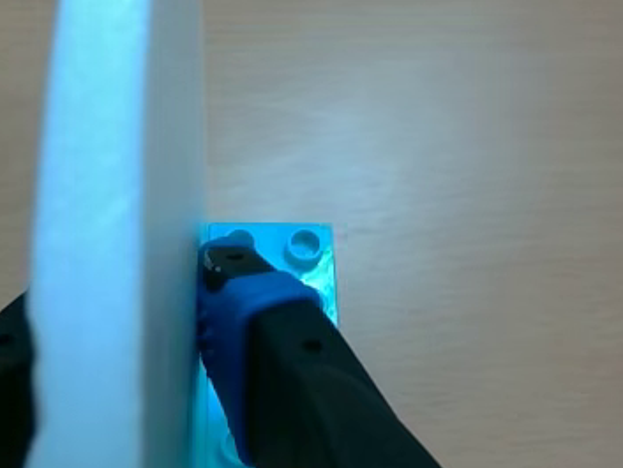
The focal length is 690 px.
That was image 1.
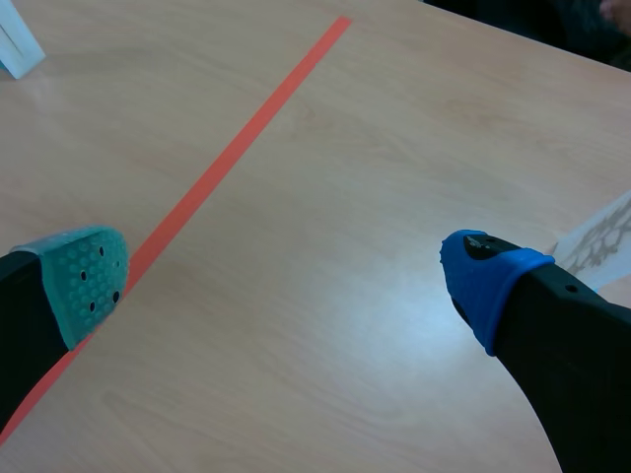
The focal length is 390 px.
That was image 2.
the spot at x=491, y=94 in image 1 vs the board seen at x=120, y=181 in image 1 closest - the board seen at x=120, y=181 in image 1
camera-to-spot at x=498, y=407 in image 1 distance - 209mm
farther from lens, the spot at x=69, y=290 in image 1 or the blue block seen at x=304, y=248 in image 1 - the blue block seen at x=304, y=248 in image 1
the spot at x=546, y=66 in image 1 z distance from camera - 250mm
